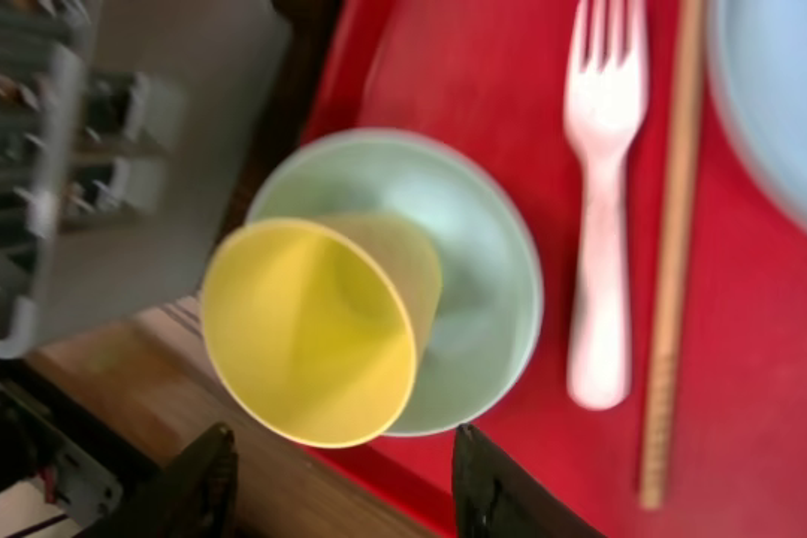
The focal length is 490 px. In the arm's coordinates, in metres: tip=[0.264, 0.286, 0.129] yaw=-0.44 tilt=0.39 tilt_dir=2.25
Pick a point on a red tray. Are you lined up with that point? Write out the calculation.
Red tray: pixel (446, 67)
Where the gripper would land: (413, 334)
Offset right in the image ~ -0.007 m (measured in the arm's xy plane; from this camera angle, the point appears right of the landing spot)
Offset up in the image ~ 0.086 m
Image right, in the arm's axes = (cos(yaw), sin(yaw)) = (cos(-0.44), sin(-0.44)) = (0.905, -0.426)
Image up, in the arm's axes = (-sin(yaw), cos(yaw)) = (0.426, 0.905)
Move = offset right * image right + offset up * image up = -0.007 * (0.905, -0.426) + 0.086 * (0.426, 0.905) = (0.030, 0.081) m
Target = tip + move = (0.264, 0.286) + (0.030, 0.081) = (0.294, 0.367) m
Length of the move = sqrt(0.030**2 + 0.081**2) = 0.086 m
Lined up (within 0.02 m)? 0.086 >= 0.02, so no
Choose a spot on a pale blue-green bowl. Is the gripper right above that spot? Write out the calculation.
Pale blue-green bowl: pixel (380, 171)
Where the gripper would land: (413, 334)
Offset right in the image ~ -0.028 m
Offset up in the image ~ 0.045 m
Image right, in the arm's axes = (cos(yaw), sin(yaw)) = (cos(-0.44), sin(-0.44)) = (0.905, -0.426)
Image up, in the arm's axes = (-sin(yaw), cos(yaw)) = (0.426, 0.905)
Move = offset right * image right + offset up * image up = -0.028 * (0.905, -0.426) + 0.045 * (0.426, 0.905) = (-0.006, 0.053) m
Target = tip + move = (0.264, 0.286) + (-0.006, 0.053) = (0.258, 0.339) m
Length of the move = sqrt((-0.006)**2 + 0.053**2) = 0.053 m
Lined up (within 0.02 m)? 0.053 >= 0.02, so no
